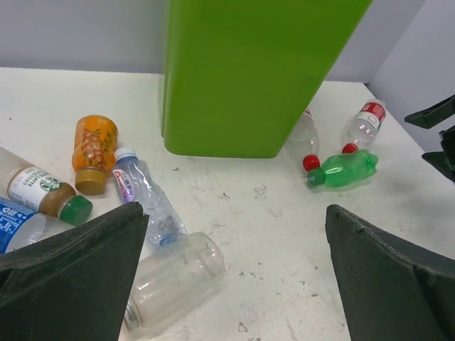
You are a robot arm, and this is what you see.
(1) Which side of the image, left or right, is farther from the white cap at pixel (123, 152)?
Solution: right
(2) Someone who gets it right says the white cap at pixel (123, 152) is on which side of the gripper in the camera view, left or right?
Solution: left
